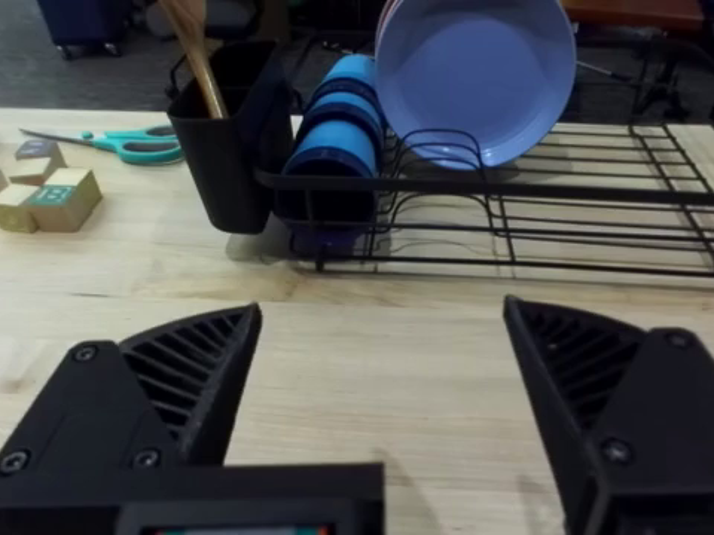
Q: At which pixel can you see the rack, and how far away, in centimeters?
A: (x=607, y=193), 33.9cm
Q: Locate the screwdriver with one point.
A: I don't see any screwdriver in this image.
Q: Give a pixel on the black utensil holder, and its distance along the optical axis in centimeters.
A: (x=234, y=141), 36.0cm
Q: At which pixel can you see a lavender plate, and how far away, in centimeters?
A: (x=472, y=75), 49.9cm
